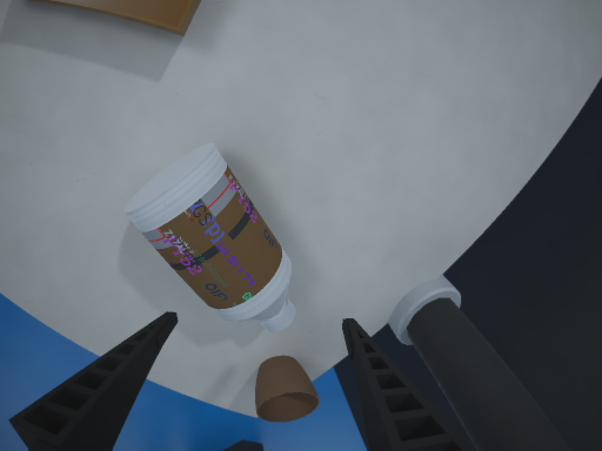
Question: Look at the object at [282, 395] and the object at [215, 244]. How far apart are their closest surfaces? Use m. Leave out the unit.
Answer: 0.080

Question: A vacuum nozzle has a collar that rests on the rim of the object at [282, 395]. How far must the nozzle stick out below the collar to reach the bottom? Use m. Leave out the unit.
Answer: 0.053

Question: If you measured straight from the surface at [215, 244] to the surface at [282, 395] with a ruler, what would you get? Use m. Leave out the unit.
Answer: 0.247

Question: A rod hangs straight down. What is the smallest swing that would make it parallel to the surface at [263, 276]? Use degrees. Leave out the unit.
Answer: 56

